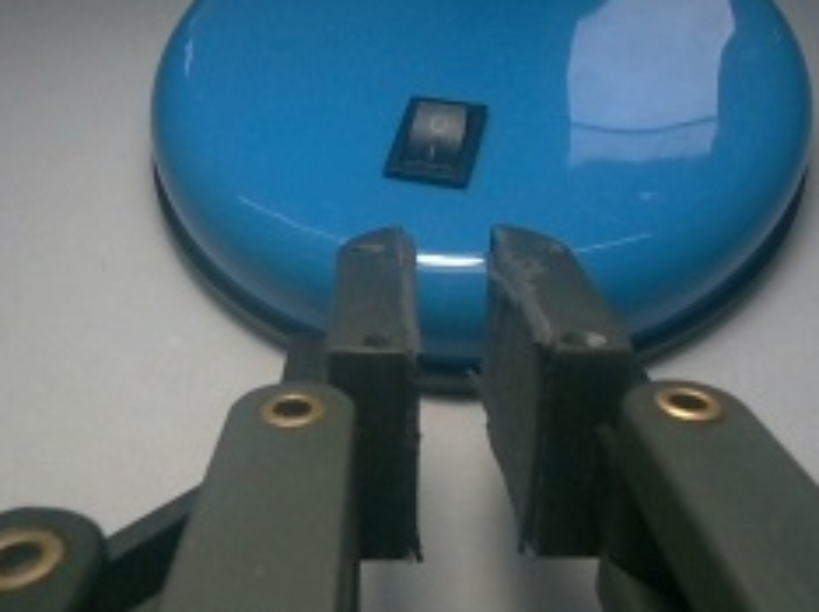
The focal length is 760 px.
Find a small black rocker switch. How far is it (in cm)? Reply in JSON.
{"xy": [435, 141], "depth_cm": 13.8}
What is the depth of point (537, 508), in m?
0.077
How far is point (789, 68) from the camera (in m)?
0.151
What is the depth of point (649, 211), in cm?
13.2
